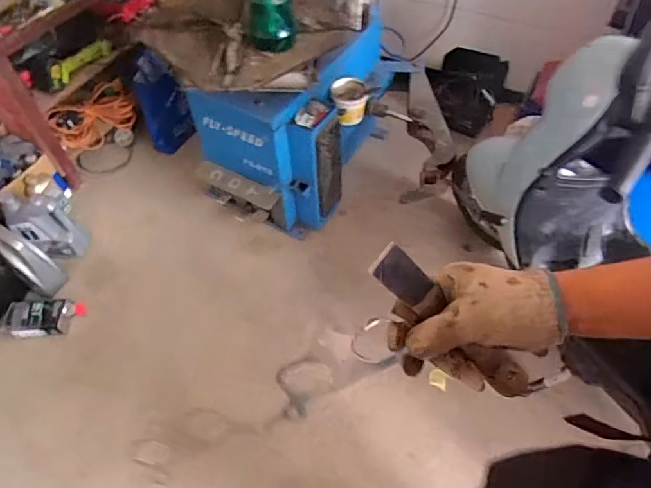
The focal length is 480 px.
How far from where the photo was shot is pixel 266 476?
1286 millimetres

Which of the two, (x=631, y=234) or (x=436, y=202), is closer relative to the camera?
(x=631, y=234)

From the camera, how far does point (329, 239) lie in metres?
1.748

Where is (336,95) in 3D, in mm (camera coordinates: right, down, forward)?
(37, -504, 1619)

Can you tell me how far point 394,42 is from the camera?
205.7 centimetres

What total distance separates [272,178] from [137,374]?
74.3cm

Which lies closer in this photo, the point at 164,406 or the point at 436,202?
the point at 164,406

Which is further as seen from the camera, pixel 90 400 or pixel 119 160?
pixel 119 160

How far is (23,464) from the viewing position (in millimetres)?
1360

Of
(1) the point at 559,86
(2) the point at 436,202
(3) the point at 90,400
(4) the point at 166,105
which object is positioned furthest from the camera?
(4) the point at 166,105

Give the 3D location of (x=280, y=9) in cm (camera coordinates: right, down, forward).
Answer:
(-11.4, -59.7, 121.5)

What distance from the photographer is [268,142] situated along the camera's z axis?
1503 mm

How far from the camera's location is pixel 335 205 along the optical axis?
1.728 m

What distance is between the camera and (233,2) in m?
1.482

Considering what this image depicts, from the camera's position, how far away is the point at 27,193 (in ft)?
5.485

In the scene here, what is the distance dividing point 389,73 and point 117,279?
1256mm

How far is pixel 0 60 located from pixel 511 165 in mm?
1599

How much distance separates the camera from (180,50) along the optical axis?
1.276 metres

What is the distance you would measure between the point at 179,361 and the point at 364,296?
0.612 m

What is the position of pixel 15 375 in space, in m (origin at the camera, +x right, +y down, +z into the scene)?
(-0.979, 0.415, 1.509)

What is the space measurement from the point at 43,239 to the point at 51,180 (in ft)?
0.899

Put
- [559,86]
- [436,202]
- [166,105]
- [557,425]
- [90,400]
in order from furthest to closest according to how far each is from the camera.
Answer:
[166,105] > [436,202] > [90,400] > [557,425] > [559,86]

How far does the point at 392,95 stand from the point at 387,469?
1.249 m
